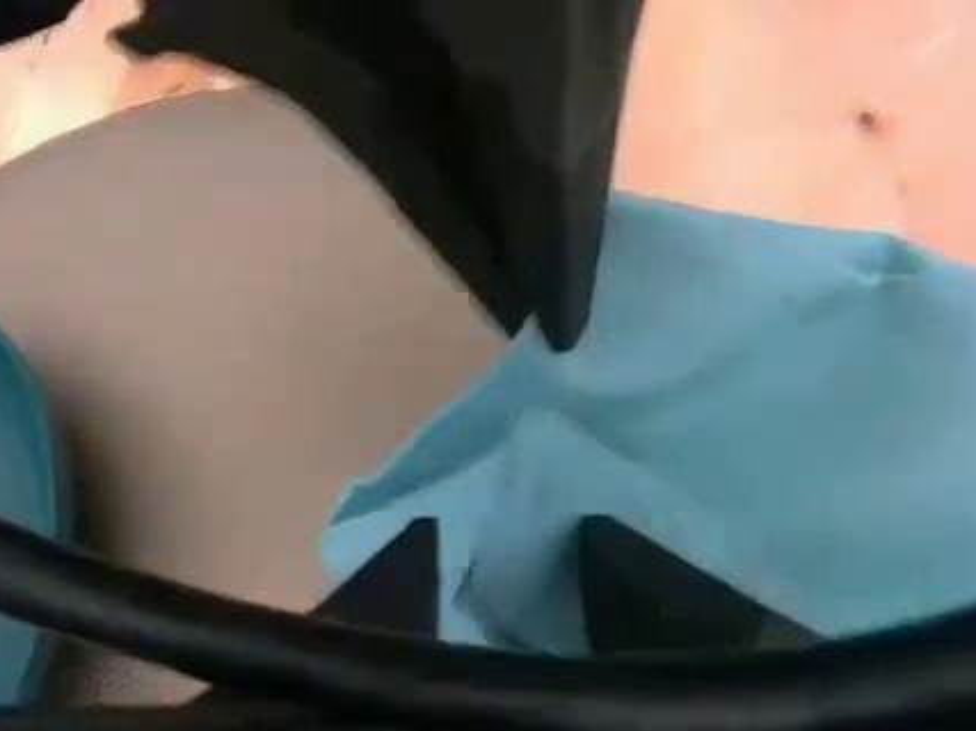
How far do I need to slide sideways to line up with the light blue cloth napkin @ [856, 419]?
=> right 3.0 inches
Teleop check — nudging the hand 1 inch forward, would it still be short of the light blue cloth napkin?
=> yes
